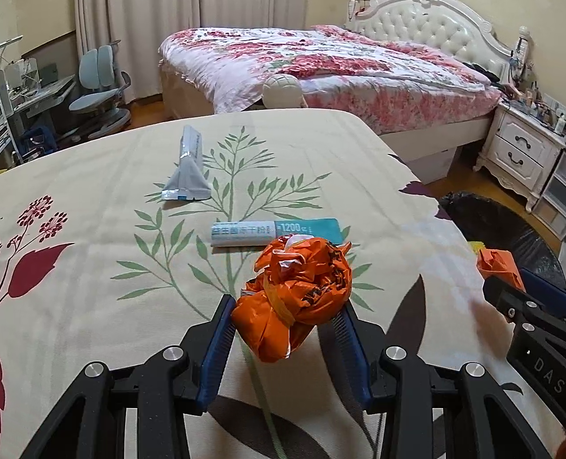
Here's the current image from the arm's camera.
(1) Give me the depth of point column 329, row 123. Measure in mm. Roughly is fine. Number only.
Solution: 359
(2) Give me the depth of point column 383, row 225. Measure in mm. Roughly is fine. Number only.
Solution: 214
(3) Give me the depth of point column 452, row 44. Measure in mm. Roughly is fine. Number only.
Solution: 1498
